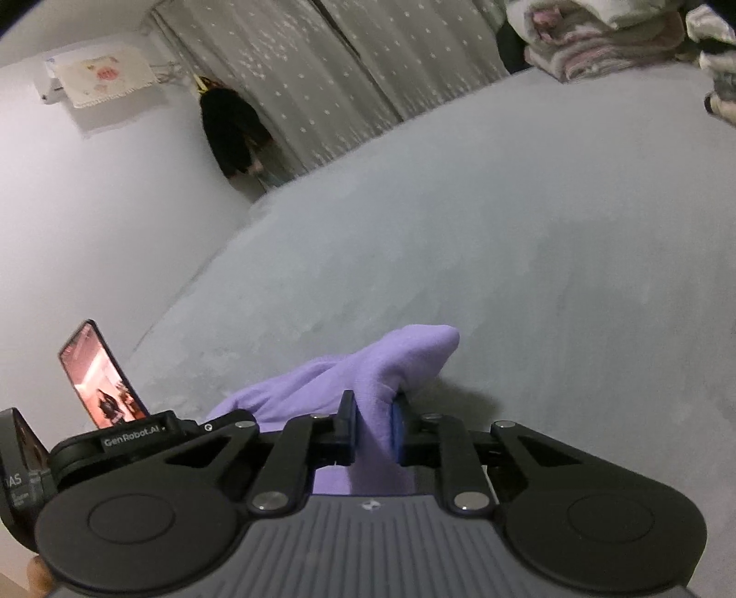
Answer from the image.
The surface at [124, 83] appears at a camera distance of 1.53 m.
The camera is separated from the surface at [257, 93] by 2.23 m.
As far as I can tell, the surface at [392, 126] is 2.26 m from the camera.
Along the optical axis, the surface at [361, 100] is offset behind the surface at [375, 46] by 0.31 m.
Of the surface at [279, 277] and the surface at [152, 351], the one with the larger depth is the surface at [152, 351].
